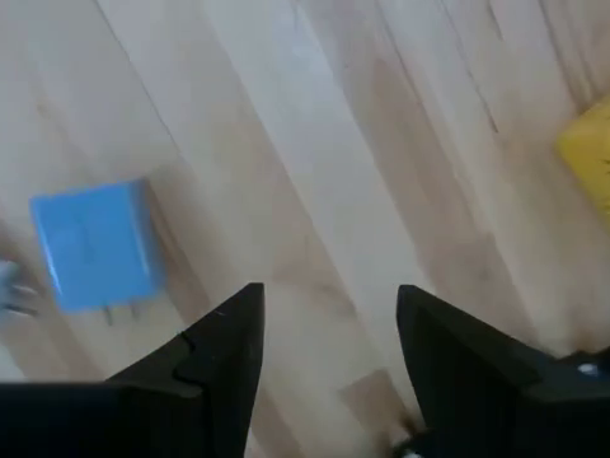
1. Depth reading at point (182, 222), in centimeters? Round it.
21 centimeters.
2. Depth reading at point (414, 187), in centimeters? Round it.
22 centimeters.
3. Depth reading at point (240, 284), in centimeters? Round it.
22 centimeters.
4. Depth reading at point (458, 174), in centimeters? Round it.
23 centimeters.
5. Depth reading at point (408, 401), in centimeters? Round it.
25 centimeters.
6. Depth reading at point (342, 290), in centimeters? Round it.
23 centimeters.
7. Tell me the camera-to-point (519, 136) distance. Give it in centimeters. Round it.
23 centimeters.
